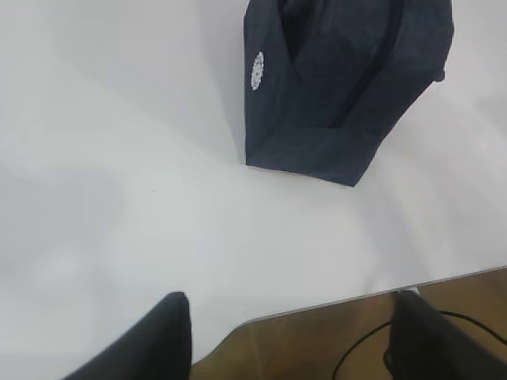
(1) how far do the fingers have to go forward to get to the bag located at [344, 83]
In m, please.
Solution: 0.251
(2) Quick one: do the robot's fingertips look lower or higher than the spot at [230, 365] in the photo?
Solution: higher
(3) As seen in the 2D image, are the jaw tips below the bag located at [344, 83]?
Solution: yes
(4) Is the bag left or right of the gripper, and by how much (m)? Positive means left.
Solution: -0.042
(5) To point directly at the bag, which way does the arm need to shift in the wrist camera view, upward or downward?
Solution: up
